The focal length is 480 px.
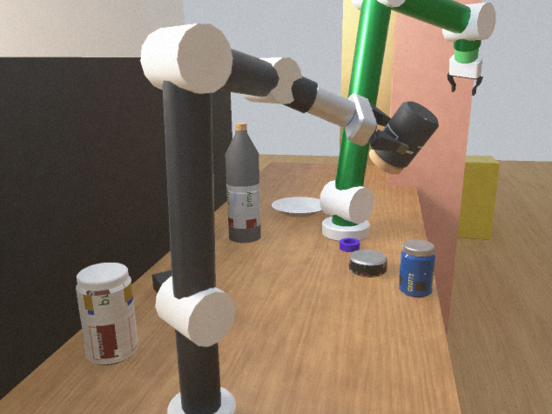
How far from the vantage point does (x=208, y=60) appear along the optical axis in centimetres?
48.1

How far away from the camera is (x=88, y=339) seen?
74.8 centimetres

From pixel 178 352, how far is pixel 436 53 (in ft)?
4.754

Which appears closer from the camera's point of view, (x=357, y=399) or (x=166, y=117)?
(x=166, y=117)

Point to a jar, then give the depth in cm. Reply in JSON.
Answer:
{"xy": [107, 313], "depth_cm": 73.1}

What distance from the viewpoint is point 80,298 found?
73.0 cm

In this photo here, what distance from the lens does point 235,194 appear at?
1237 millimetres

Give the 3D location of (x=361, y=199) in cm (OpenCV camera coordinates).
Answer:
(22.3, -1.9, 125.7)

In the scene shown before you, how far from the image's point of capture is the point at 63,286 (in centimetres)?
110.6

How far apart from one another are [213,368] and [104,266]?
0.960 ft

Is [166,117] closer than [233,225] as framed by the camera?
Yes

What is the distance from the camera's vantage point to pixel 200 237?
0.535 metres

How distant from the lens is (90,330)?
74.0 centimetres

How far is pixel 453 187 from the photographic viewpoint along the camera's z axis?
1.776 metres

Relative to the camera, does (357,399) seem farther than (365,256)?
No

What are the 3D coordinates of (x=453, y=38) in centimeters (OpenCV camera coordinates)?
(51.2, -48.8, 140.4)

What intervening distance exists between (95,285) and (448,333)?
63.84 inches

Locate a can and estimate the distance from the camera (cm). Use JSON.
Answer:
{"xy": [367, 263], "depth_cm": 105.5}

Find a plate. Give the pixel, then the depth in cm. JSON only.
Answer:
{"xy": [298, 206], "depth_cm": 156.9}

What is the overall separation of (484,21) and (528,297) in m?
1.424
